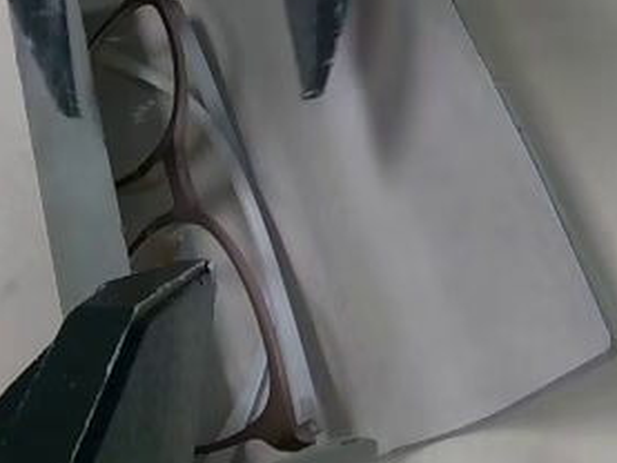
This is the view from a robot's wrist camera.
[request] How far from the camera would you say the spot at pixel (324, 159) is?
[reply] 217 millimetres
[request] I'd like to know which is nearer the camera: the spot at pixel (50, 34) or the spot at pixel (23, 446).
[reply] the spot at pixel (23, 446)
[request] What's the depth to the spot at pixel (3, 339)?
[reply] 209 millimetres
